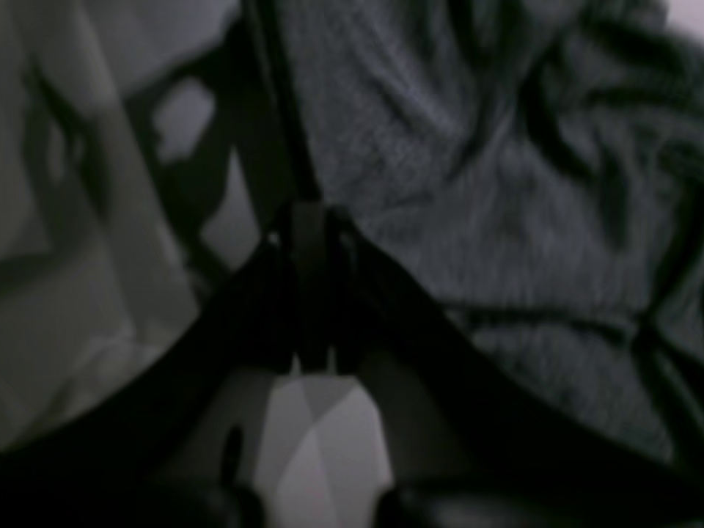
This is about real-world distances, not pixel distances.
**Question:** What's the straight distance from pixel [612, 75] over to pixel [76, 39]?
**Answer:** approx. 30.9 cm

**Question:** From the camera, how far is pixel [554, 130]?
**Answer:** approx. 22.7 cm

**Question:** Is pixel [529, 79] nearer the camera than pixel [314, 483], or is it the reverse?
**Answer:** pixel [314, 483]

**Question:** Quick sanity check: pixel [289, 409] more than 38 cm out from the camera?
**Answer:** no

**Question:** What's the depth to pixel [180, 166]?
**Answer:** approx. 19.9 cm

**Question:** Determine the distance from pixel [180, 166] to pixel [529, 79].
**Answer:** approx. 19.4 cm

